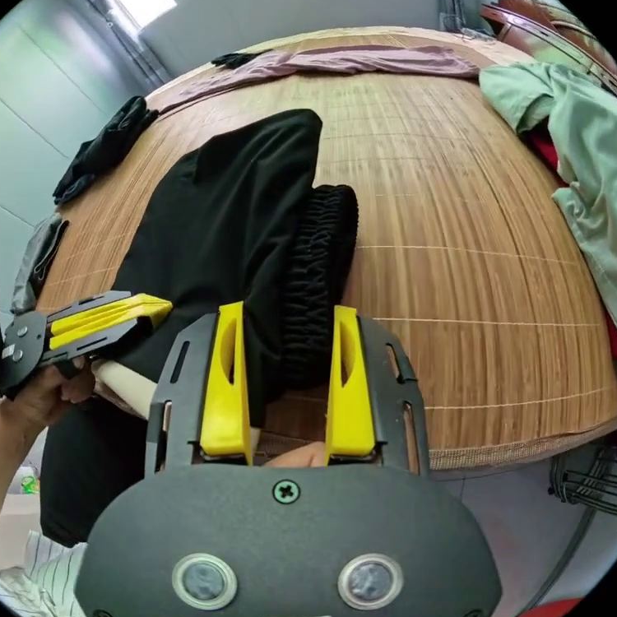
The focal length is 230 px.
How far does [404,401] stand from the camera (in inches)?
2.89

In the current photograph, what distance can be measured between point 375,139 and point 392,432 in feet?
1.154

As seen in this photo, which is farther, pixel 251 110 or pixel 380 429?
pixel 251 110

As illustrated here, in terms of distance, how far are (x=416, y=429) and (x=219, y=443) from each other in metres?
0.062

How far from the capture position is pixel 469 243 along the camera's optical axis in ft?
0.635

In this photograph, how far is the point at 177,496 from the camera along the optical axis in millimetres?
38

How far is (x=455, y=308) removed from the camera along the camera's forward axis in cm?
17.7

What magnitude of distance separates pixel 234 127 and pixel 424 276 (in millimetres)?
445

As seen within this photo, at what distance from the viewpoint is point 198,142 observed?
36.8cm

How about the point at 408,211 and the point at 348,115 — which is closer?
the point at 408,211

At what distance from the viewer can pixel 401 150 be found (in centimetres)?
25.2

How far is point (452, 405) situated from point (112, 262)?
1.626 ft

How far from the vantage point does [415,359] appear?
0.555ft

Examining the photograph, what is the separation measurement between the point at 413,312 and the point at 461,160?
0.235 m

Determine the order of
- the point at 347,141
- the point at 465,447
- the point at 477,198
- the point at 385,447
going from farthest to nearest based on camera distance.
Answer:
the point at 347,141 → the point at 477,198 → the point at 465,447 → the point at 385,447

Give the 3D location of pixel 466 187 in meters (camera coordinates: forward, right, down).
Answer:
(0.216, 0.189, -0.142)

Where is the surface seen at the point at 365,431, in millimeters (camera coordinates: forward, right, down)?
(64, 18, 37)

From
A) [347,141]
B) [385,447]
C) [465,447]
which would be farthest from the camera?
[347,141]

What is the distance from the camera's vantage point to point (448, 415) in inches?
5.85

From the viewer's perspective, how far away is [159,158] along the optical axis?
393mm

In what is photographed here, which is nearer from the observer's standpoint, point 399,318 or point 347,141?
point 399,318

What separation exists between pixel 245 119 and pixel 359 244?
390 millimetres

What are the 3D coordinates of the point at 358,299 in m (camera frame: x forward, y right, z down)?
(0.196, 0.043, -0.008)
